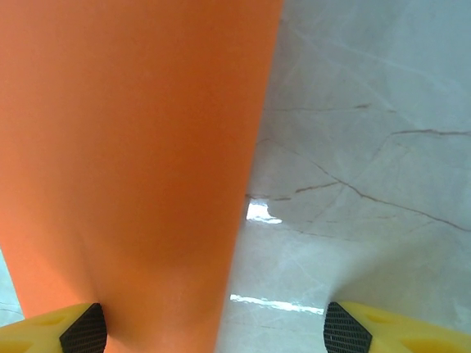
depth of the orange sheet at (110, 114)	7.5 centimeters
the orange sheet left-right relation to gripper	left
